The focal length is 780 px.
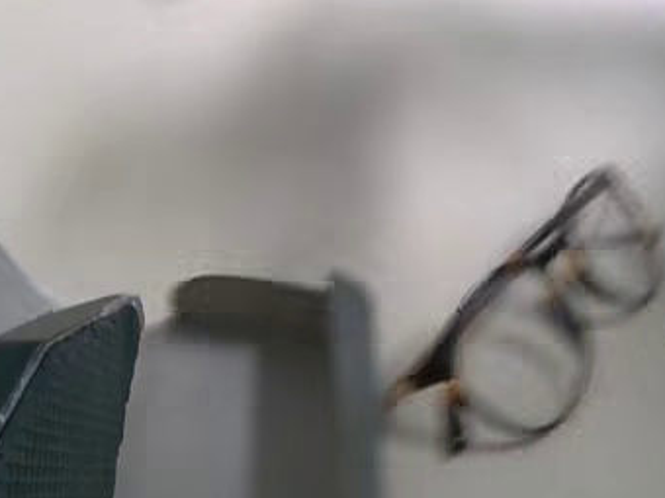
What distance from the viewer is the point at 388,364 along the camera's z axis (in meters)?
0.231

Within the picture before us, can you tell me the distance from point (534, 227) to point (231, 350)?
121mm

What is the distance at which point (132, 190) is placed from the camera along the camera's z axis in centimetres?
27.9

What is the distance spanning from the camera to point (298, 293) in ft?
0.721

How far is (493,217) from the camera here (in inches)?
11.07

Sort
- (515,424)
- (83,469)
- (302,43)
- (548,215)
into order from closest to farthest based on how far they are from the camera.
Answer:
1. (83,469)
2. (515,424)
3. (548,215)
4. (302,43)

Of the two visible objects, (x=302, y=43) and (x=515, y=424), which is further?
(x=302, y=43)

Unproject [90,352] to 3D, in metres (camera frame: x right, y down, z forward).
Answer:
(-0.027, 0.012, 0.085)

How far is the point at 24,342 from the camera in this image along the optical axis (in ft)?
0.252

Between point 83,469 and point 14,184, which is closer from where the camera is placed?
point 83,469

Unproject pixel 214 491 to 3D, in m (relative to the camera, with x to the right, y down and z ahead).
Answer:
(-0.031, 0.063, 0.199)

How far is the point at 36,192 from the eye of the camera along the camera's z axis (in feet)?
0.901

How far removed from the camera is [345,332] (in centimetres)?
19.7

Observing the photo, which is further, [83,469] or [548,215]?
[548,215]

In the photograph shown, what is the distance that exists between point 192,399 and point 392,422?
0.186ft

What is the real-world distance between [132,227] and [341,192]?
77 mm

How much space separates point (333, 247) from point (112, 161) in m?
0.093

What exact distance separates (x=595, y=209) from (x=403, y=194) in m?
0.073

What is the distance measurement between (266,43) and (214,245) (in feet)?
0.453

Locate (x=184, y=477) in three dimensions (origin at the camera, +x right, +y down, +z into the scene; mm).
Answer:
(-39, 60, 201)

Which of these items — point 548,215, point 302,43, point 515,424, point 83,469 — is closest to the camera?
point 83,469

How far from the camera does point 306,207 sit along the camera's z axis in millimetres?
278

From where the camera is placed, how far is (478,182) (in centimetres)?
29.5
